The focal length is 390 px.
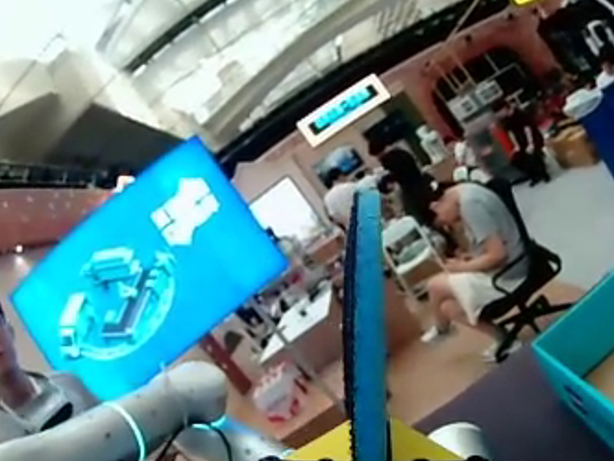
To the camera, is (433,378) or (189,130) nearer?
(433,378)

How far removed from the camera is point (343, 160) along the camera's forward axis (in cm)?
670.0

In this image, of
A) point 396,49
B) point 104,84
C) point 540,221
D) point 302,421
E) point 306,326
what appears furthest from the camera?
point 396,49

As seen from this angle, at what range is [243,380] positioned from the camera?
4975 mm

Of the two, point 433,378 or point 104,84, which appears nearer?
point 433,378

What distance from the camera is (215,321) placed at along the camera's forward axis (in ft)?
4.581

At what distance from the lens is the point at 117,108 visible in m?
5.137

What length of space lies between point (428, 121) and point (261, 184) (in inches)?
124.41

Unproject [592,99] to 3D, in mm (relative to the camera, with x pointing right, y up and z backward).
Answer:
(2273, 1189, -2461)

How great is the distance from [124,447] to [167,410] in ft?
0.349

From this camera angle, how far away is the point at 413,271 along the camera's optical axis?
349.0 cm

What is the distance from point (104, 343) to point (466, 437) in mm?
1340

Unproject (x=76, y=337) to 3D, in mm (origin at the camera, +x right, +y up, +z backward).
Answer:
(-918, -376, -1293)

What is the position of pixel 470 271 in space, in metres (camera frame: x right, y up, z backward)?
(0.817, -0.196, -1.826)

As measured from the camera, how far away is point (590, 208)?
8.940 ft

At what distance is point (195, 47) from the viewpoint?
554.8cm

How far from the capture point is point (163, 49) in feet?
17.260

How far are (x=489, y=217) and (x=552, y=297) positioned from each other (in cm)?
96.5

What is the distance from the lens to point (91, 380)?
1280mm

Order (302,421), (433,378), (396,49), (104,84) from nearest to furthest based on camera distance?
(302,421)
(433,378)
(104,84)
(396,49)

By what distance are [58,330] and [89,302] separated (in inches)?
7.47

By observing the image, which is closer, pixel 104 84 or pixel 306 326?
pixel 306 326

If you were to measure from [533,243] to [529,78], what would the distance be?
211.58 inches
